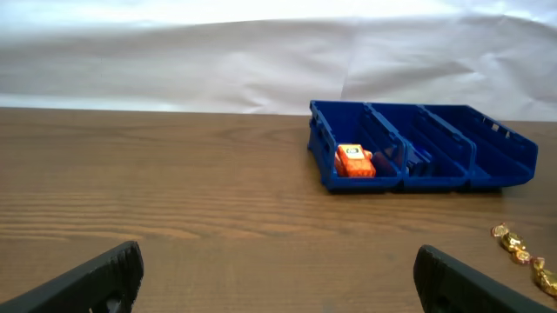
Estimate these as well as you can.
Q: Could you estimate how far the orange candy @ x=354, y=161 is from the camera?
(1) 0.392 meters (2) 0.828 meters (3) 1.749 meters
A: 1
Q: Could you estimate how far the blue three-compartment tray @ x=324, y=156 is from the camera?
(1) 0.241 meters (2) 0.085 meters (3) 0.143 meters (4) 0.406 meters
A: 4
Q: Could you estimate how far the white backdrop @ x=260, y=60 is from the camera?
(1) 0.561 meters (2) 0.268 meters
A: 1
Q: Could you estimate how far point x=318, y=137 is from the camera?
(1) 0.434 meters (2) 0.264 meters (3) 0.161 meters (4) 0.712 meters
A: 1
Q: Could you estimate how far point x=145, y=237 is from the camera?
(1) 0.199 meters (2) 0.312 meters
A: 2
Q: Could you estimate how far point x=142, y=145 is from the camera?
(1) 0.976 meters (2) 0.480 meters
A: 2
